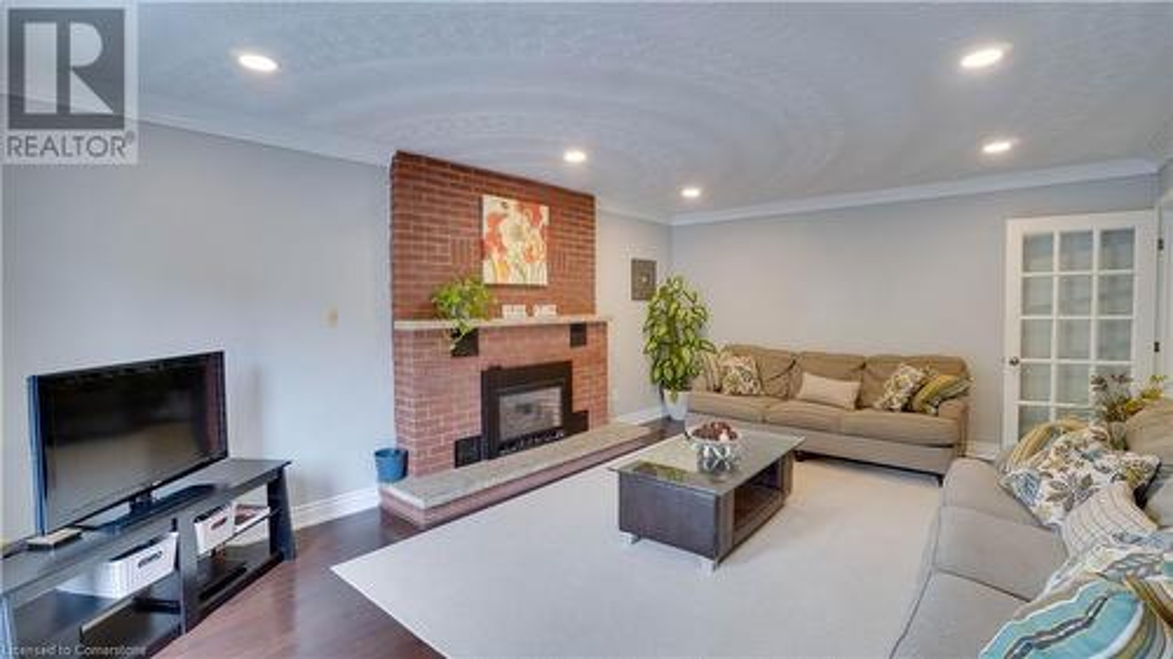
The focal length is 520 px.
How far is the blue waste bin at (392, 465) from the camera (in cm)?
353.4
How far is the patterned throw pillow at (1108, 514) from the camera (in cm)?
179.7
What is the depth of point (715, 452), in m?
2.90
